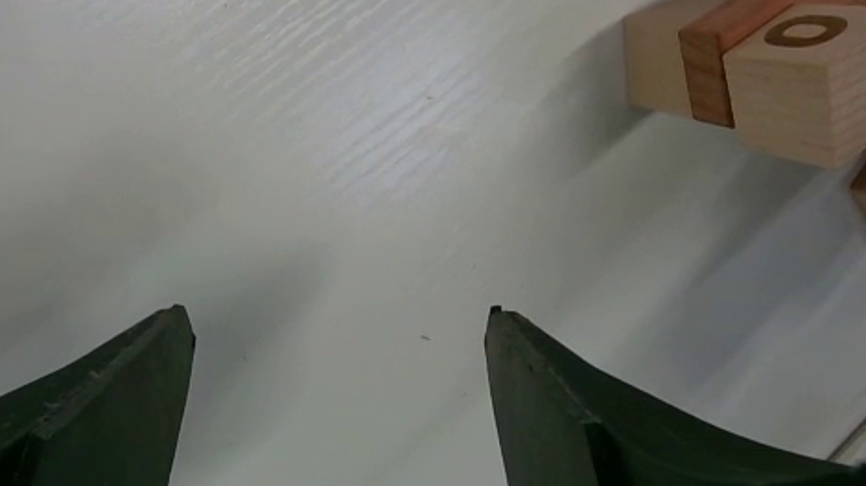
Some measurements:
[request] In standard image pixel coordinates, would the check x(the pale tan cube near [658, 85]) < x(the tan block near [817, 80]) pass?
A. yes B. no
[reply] A. yes
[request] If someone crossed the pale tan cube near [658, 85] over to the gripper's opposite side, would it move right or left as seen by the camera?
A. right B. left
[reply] B. left
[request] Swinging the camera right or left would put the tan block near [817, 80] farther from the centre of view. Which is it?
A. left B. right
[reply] A. left
